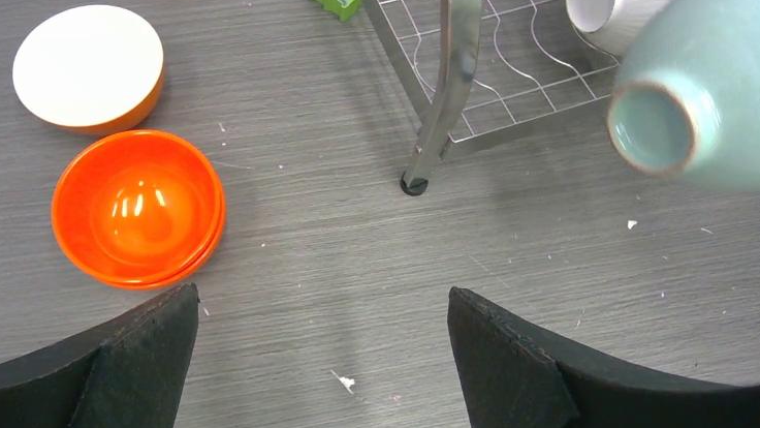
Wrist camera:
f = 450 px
**How wide do my fingers need to spread to hold the orange bowl at x=138, y=204? Measure in cm. Leave out the unit.**
11.0

**From where this photo was taken, how far away is the orange bowl at x=138, y=204? Measure in cm. Leave out the unit.**
32.6

